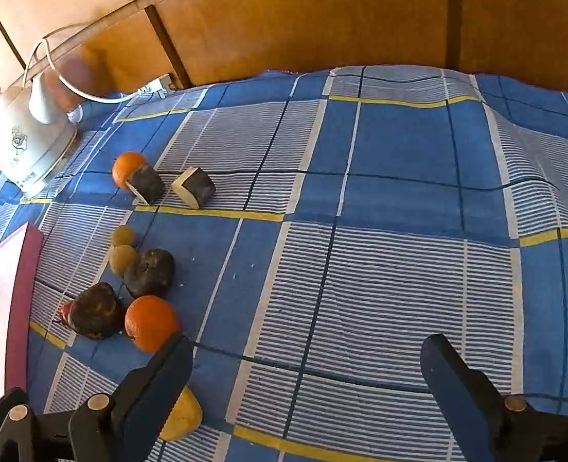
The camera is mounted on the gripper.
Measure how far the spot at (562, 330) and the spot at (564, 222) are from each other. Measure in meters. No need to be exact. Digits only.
0.07
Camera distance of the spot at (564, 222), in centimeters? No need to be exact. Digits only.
15
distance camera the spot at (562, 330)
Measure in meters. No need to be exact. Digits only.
0.13
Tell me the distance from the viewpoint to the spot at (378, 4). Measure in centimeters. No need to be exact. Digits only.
29
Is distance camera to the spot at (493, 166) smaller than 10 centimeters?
Nope.
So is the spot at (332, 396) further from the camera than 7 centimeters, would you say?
Yep.
